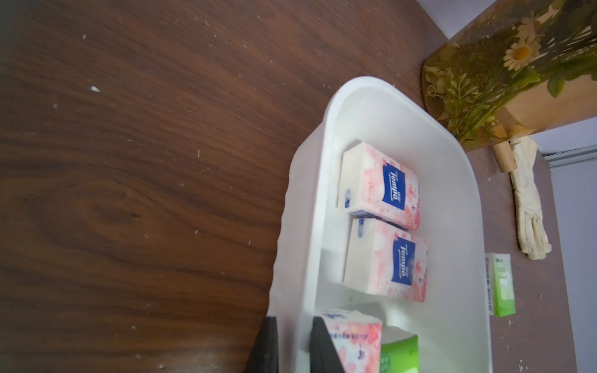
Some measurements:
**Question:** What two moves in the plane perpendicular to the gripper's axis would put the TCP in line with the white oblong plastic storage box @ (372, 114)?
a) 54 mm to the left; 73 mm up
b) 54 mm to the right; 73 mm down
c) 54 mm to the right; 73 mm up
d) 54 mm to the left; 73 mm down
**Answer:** c

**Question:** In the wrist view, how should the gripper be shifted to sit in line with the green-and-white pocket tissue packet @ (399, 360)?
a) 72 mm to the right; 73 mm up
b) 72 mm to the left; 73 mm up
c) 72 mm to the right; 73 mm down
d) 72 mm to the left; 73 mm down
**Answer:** c

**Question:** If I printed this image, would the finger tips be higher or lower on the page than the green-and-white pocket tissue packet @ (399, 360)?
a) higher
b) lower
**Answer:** a

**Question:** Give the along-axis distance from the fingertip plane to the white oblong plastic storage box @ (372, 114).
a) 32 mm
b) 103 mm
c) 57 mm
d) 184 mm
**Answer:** b

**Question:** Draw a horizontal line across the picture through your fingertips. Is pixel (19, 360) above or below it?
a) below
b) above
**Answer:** a

